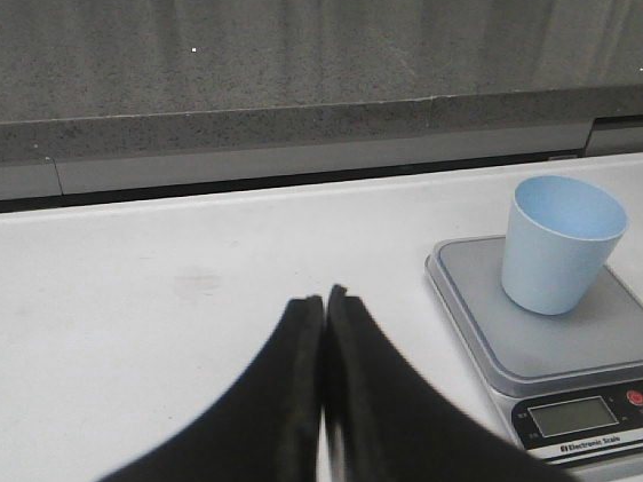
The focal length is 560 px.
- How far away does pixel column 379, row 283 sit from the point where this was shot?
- Its depth is about 495 mm.
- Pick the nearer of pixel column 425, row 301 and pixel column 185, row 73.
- pixel column 425, row 301
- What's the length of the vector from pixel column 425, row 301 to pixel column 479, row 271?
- ~53 mm
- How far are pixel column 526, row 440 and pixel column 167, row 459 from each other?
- About 349 mm apart.
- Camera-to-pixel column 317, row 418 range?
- It's roughly 90 mm from the lens.
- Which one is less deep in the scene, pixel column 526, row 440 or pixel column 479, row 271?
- Looks like pixel column 526, row 440.
